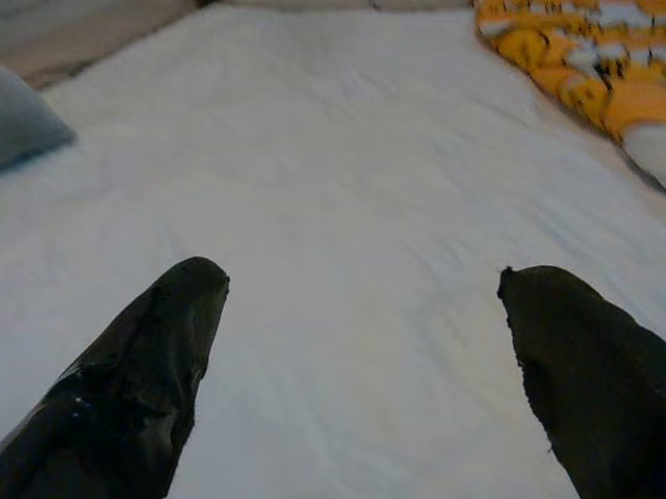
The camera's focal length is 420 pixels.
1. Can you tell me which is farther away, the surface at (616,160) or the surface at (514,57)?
The surface at (514,57).
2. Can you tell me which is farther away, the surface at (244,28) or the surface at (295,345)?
The surface at (244,28).
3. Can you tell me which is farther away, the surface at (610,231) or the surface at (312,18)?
The surface at (312,18).
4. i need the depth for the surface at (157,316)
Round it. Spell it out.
Seven centimetres.
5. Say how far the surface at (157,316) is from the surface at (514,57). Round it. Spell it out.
Seventy-nine centimetres.
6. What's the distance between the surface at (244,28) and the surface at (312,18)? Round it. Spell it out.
Fifteen centimetres.
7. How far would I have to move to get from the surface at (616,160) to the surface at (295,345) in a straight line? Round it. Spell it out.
Forty-four centimetres.
